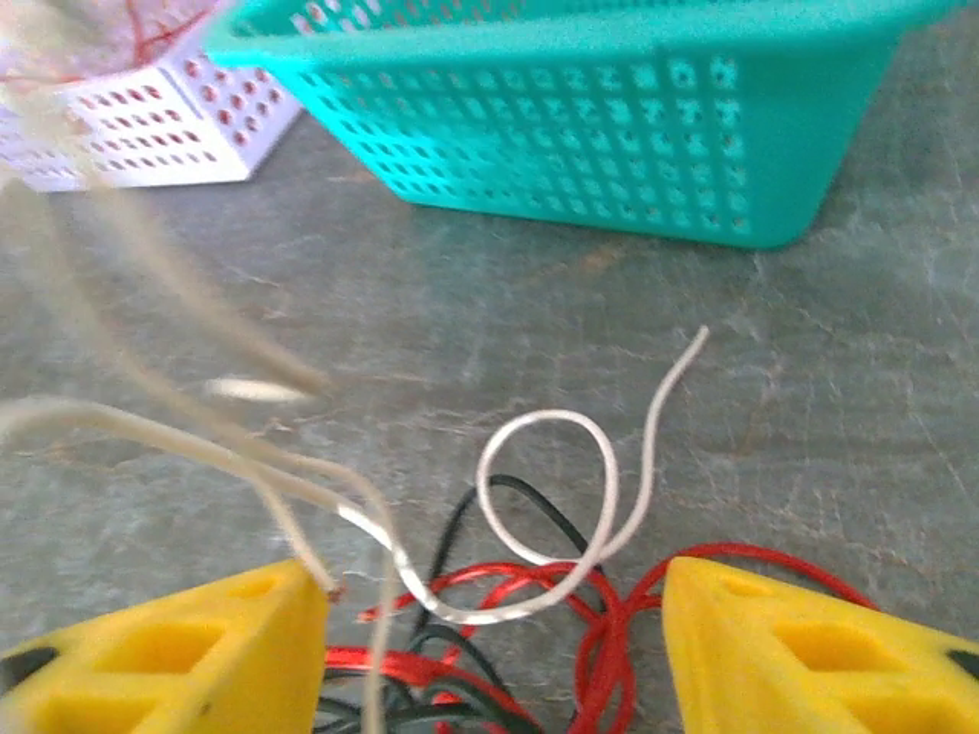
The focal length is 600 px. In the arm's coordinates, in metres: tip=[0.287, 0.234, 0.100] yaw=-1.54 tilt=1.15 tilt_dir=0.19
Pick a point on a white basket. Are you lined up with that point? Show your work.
White basket: at (178, 121)
Going straight down, the gripper lands at: (591, 677)
Error right in the picture ≈ -0.204 m
Error up in the picture ≈ 0.292 m
Picture right, in the arm's axes = (cos(yaw), sin(yaw)) = (cos(-1.54), sin(-1.54)) = (0.031, -1.000)
Picture up, in the arm's axes = (-sin(yaw), cos(yaw)) = (1.000, 0.031)
Move = error right × picture right + error up × picture up = -0.204 × (0.031, -1.000) + 0.292 × (1.000, 0.031) = (0.286, 0.213) m
Target = tip + move = (0.287, 0.234) + (0.286, 0.213) = (0.573, 0.447) m
Length of the move = √(0.286² + 0.213²) = 0.357 m
Lined up (within 0.02 m)? 0.357 ≥ 0.02, so no
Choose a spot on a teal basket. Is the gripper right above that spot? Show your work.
Teal basket: at (670, 118)
Going straight down, the gripper lands at: (591, 677)
Error right in the picture ≈ 0.048 m
Error up in the picture ≈ 0.131 m
Picture right, in the arm's axes = (cos(yaw), sin(yaw)) = (cos(-1.54), sin(-1.54)) = (0.031, -1.000)
Picture up, in the arm's axes = (-sin(yaw), cos(yaw)) = (1.000, 0.031)
Move = error right × picture right + error up × picture up = 0.048 × (0.031, -1.000) + 0.131 × (1.000, 0.031) = (0.132, -0.044) m
Target = tip + move = (0.287, 0.234) + (0.132, -0.044) = (0.419, 0.190) m
Length of the move = √(0.132² + (-0.044)²) = 0.139 m
Lined up (within 0.02 m)? 0.139 ≥ 0.02, so no
